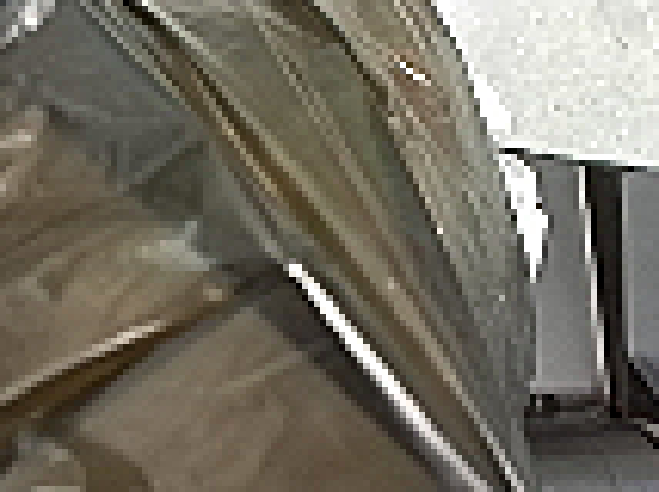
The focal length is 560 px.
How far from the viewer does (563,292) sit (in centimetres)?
54.5

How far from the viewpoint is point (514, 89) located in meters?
0.835

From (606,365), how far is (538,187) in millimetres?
194

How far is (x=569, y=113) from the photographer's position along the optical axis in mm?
856

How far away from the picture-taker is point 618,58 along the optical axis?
875mm

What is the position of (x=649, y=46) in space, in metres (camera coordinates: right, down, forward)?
(0.535, -0.336, 0.887)

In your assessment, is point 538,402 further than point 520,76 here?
No

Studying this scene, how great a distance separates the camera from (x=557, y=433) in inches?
17.06

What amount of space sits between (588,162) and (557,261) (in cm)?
11.9

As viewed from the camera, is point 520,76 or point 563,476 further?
point 520,76

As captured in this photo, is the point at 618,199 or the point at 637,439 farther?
the point at 618,199

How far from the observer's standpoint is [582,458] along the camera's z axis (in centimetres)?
40.7

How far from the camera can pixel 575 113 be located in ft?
2.818

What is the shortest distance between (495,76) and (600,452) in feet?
1.941

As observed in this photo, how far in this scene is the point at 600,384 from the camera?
0.527 meters

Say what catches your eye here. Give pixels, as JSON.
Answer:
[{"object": "trash bag", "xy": [181, 273]}]

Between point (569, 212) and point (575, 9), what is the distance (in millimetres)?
471

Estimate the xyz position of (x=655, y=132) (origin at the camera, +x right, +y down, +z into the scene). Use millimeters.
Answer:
(548, -192, 890)
